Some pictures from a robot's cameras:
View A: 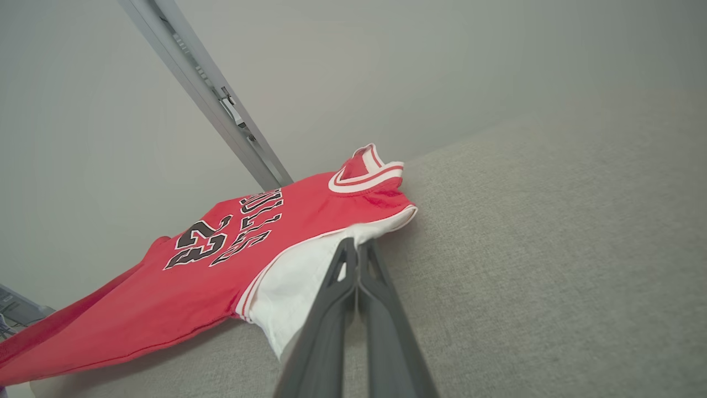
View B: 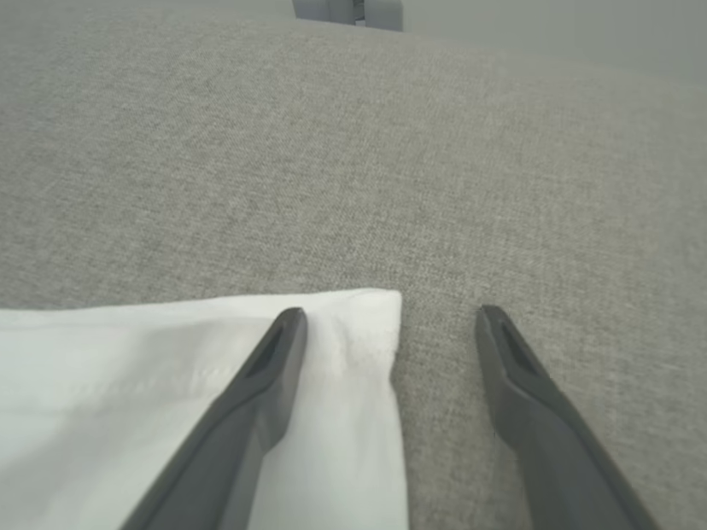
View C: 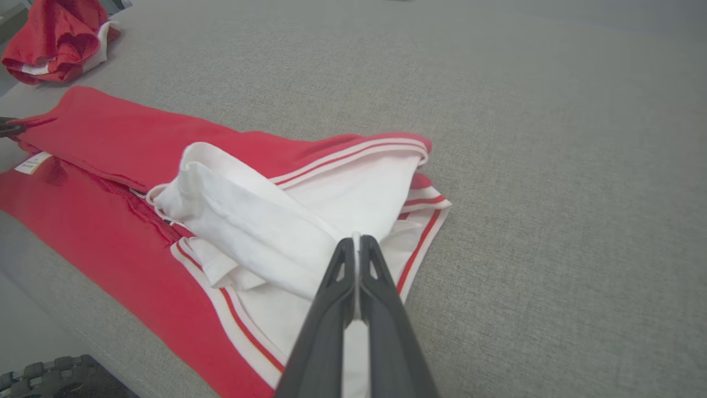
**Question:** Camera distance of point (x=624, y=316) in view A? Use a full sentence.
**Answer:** The estimated depth of point (x=624, y=316) in view A from the camera is 124 mm.

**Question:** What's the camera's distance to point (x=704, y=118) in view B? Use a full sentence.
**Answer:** The image puts point (x=704, y=118) in view B at a depth of 143 mm.

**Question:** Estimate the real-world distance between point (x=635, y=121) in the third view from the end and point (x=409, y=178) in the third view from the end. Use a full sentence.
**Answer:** The Euclidean distance from point (x=635, y=121) in the third view from the end to point (x=409, y=178) in the third view from the end measures 192 mm.

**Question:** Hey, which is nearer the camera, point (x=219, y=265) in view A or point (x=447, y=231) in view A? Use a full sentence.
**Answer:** Comparing point (x=219, y=265) in view A with point (x=447, y=231) in view A, the nearer to the camera is point (x=447, y=231) in view A.

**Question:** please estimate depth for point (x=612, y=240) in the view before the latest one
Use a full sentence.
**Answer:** The distance from the camera to point (x=612, y=240) in the view before the latest one comes out to 120 mm.

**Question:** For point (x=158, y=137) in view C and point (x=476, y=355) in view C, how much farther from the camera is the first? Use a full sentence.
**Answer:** Relative to point (x=476, y=355) in view C, point (x=158, y=137) in view C is further back by 89 mm.

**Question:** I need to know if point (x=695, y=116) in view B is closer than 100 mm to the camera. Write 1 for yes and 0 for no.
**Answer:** 0

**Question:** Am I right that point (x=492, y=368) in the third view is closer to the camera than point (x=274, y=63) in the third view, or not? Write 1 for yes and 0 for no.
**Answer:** 1

